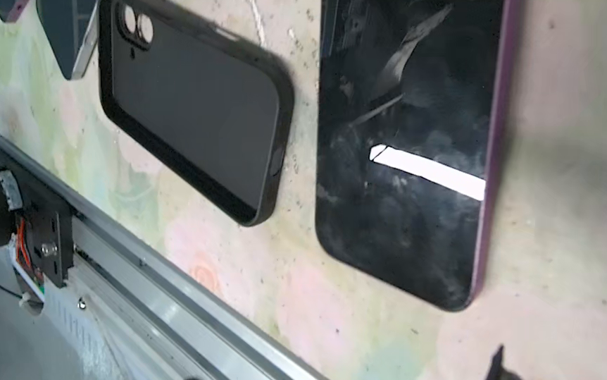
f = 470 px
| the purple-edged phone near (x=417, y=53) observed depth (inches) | 5.8 |
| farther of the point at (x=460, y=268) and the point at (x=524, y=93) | point at (x=460, y=268) |
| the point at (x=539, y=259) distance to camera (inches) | 5.7 |
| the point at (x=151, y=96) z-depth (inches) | 10.6 |
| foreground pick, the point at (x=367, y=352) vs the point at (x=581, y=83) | point at (x=581, y=83) |
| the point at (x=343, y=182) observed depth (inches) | 7.2 |
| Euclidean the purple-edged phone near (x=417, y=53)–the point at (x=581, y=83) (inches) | 1.9 |
